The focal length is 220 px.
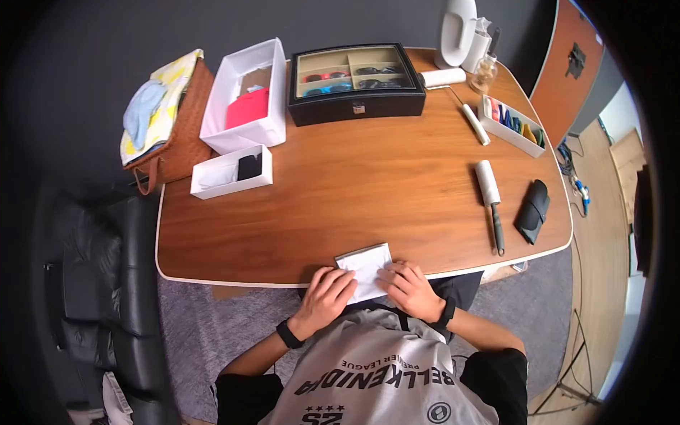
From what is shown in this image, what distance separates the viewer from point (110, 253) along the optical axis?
79.5 cm

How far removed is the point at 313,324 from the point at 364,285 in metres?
0.125

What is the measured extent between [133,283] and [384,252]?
1.505m

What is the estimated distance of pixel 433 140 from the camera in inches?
19.47

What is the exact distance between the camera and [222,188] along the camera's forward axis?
1.625ft

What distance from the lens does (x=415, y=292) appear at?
381mm

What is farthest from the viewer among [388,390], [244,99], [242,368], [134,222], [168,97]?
[134,222]

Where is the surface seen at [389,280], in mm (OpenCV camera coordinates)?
(97, 128, 402)

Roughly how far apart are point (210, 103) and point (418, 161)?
1.894ft

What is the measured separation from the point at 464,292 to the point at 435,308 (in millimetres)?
266

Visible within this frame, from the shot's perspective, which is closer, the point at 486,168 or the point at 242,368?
the point at 242,368

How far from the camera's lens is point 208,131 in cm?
48.2

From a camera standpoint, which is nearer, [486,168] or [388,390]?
[388,390]

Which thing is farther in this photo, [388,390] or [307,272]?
[307,272]

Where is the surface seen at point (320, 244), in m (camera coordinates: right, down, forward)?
(-0.042, 0.070, 0.471)

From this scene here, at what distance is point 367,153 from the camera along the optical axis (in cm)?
51.0

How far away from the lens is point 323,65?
0.581 m

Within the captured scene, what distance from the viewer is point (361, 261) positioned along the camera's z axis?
0.439 meters

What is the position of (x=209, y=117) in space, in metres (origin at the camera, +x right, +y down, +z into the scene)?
(-0.348, -0.267, 0.490)

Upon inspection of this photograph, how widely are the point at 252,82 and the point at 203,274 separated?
0.631 m

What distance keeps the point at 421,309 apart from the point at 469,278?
30.6 cm

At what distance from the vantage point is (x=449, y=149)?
486mm

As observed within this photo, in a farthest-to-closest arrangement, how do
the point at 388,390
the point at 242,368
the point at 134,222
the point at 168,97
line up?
the point at 134,222 > the point at 168,97 > the point at 242,368 > the point at 388,390
